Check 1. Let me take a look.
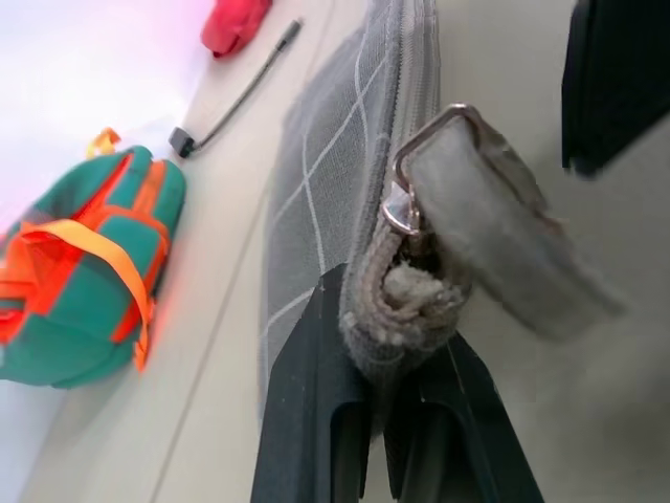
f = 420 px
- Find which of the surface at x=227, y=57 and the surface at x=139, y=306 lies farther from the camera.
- the surface at x=227, y=57
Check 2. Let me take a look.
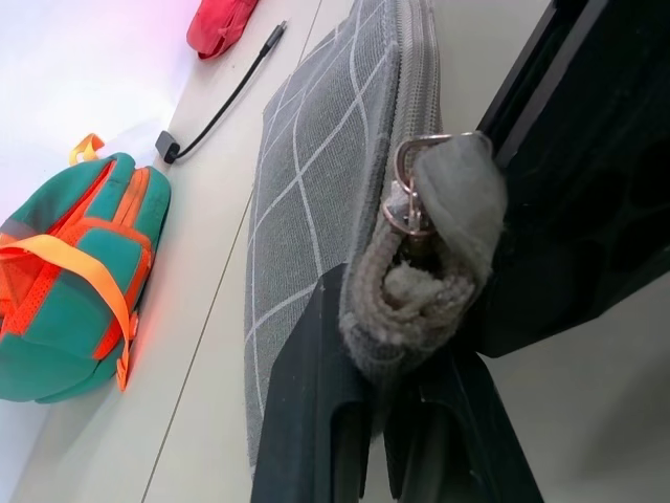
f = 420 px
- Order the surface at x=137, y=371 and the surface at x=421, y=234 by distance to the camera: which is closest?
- the surface at x=421, y=234
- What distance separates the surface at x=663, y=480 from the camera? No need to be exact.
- around 8 cm
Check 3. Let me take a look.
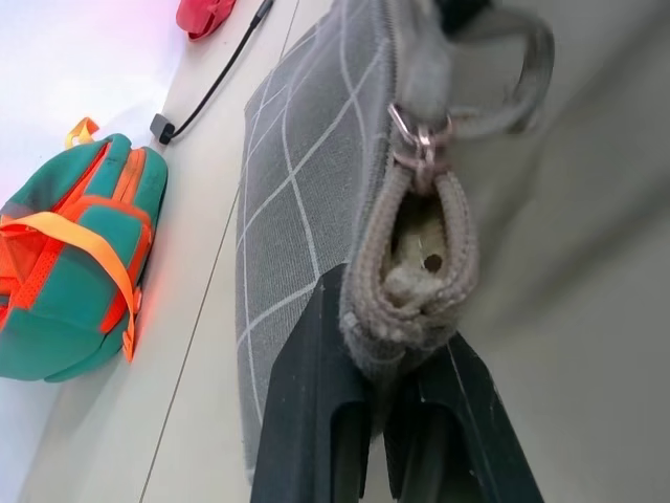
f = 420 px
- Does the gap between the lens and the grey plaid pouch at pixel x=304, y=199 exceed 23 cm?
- no
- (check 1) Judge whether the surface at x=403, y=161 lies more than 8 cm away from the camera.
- no
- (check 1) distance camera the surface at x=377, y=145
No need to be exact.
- around 9 cm
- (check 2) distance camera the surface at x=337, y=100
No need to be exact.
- around 13 cm
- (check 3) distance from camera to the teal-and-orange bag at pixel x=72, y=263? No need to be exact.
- around 30 cm
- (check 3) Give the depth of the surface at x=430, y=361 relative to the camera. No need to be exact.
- around 6 cm
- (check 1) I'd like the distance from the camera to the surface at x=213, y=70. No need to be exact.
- around 60 cm
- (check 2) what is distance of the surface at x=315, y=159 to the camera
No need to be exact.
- around 13 cm
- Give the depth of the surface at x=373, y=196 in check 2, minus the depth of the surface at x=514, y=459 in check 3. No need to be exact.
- 3 cm
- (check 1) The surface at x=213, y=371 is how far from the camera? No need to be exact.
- around 25 cm
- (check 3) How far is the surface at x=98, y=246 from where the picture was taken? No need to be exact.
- around 30 cm
